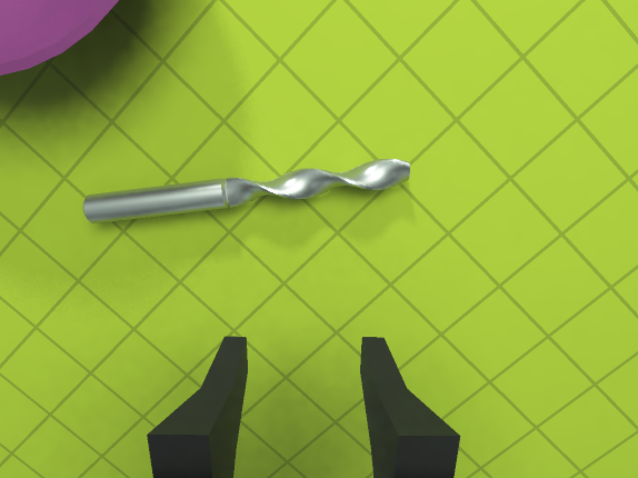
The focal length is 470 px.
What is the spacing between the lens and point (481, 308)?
184 millimetres

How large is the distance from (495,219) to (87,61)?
15.7 centimetres

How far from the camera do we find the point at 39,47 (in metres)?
0.13

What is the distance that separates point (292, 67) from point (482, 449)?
17.2 cm

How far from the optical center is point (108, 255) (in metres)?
0.18

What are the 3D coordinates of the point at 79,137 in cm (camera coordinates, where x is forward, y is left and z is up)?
(16.9, 8.8, 3.7)

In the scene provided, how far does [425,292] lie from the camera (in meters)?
0.18

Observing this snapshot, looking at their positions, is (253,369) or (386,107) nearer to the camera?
(386,107)

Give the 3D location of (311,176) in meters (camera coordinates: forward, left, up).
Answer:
(0.163, 0.003, 0.022)

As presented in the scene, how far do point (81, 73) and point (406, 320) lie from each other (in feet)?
0.49

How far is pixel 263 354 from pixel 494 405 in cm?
9.6

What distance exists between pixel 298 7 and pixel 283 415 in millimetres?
158

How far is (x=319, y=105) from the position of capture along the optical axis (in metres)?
0.16

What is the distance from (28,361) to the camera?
0.640ft

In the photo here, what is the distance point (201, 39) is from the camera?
159 millimetres

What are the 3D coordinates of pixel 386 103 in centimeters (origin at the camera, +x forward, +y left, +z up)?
(16.4, -2.4, 4.7)

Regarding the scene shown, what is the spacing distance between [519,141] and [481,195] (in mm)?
22

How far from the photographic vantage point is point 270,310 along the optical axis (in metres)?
0.19

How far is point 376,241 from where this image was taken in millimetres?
177
